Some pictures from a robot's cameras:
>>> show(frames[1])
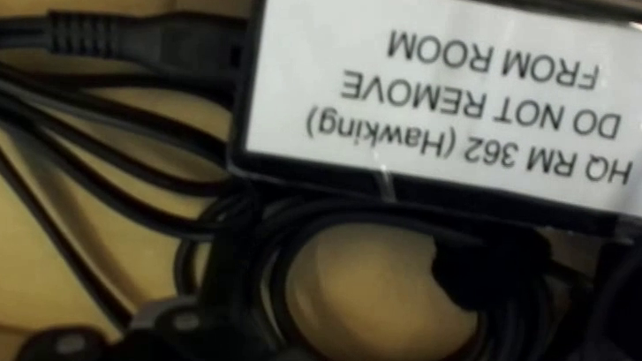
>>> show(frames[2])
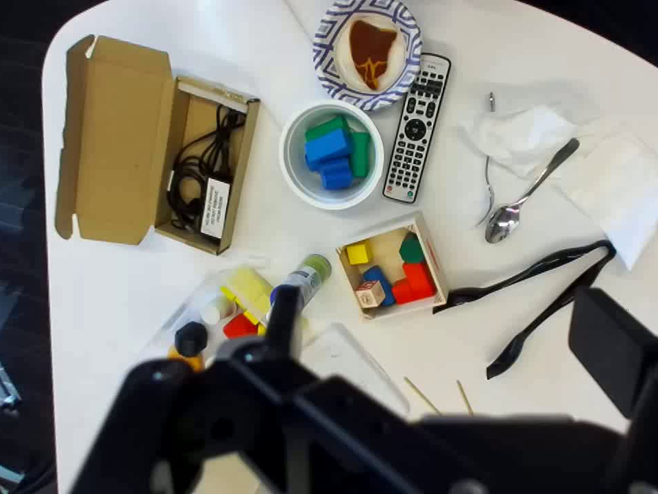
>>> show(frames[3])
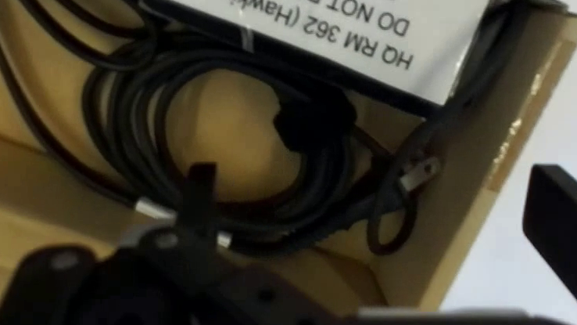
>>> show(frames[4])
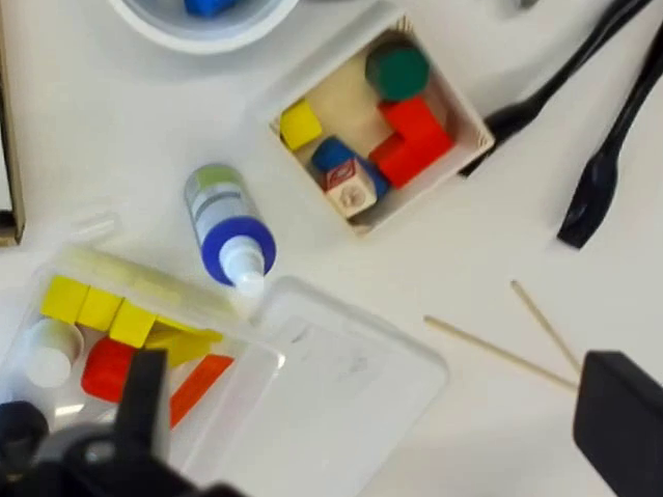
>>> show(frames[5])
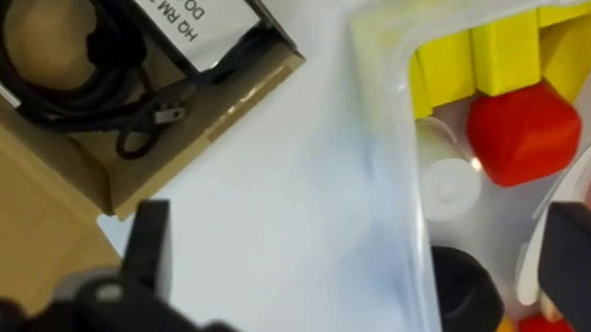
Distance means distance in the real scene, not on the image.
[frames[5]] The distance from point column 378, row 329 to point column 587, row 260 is 0.37 m.
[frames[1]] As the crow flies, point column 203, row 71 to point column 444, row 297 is 0.10 m.
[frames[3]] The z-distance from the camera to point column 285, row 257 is 0.22 m.
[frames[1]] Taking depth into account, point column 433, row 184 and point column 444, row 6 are 0.04 m apart.
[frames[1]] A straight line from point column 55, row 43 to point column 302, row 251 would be 0.09 m long.
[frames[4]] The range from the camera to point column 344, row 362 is 0.76 m.
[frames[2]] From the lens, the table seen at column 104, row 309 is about 1.03 m away.
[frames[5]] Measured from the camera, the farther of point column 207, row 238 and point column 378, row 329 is point column 378, row 329.
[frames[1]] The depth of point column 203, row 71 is 0.15 m.
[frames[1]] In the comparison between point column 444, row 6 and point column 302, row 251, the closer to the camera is point column 444, row 6.
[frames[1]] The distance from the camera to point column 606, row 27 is 0.14 m.
